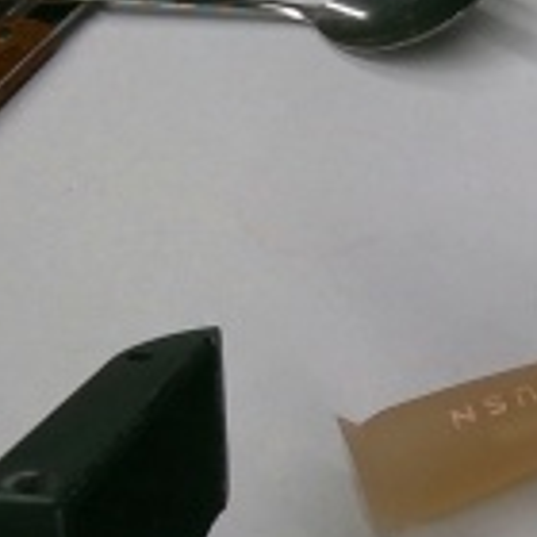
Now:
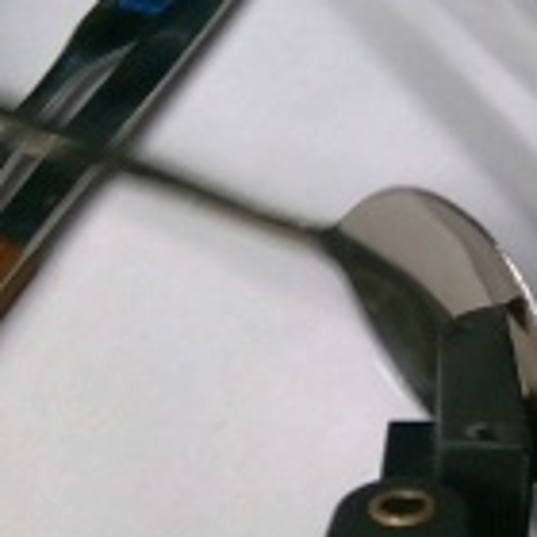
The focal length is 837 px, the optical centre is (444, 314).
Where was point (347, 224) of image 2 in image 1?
[292, 0]
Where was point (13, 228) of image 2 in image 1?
[43, 16]
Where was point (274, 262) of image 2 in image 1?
[243, 27]
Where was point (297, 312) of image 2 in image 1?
[265, 44]
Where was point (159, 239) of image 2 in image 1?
[153, 27]
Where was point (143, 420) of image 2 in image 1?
[166, 101]
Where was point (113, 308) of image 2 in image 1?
[125, 60]
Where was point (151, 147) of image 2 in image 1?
out of view
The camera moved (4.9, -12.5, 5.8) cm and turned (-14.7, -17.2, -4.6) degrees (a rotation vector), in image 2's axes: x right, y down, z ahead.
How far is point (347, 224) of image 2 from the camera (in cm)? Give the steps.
Same point in image 1: (292, 0)
Lens distortion: small
Without the rotation = (292, 0) rotated by (14.7, 17.2, 4.6) degrees = (582, -279)
Parallax in y = -279 - 224 = -503 px
Pixels from centre = -279 - 314 = -593 px
Depth = (focal length * move down - pixels from centre * move ahead) / parallax = (837 * (-12.5) - (-593) * 5.8) / (-503) = (-10462.5 - (-3439.4)) / (-503) = -7023.1 / (-503) = 14.0 cm
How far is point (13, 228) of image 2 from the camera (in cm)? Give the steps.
Same point in image 1: (43, 16)
Lens distortion: small
Without the rotation = (43, 16) rotated by (14.7, 17.2, 4.6) degrees = (323, -238)
Parallax in y = -238 - 228 = -466 px
Pixels from centre = -238 - 314 = -552 px
Depth = (focal length * move down - pixels from centre * move ahead) / parallax = (837 * (-12.5) - (-552) * 5.8) / (-466) = (-10462.5 - (-3201.6)) / (-466) = -7260.9 / (-466) = 15.6 cm
